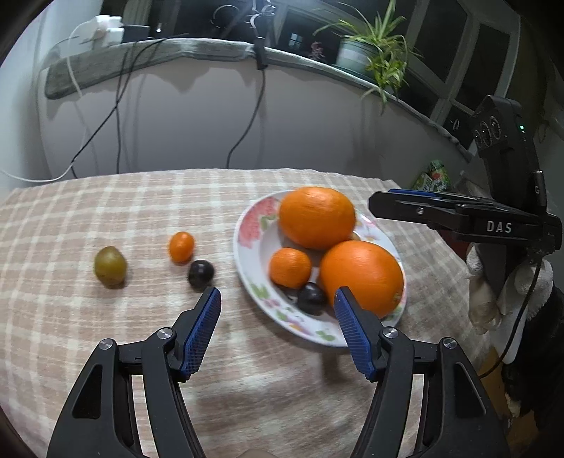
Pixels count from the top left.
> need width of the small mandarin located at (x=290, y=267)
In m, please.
0.035 m
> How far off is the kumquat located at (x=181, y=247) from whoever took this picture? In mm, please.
174 mm
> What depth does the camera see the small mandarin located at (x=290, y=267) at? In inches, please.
6.6 in
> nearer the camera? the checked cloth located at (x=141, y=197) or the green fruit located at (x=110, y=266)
the green fruit
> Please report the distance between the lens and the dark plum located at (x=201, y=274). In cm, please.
16.0 cm
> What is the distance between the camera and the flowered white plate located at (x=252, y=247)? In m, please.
0.187 m
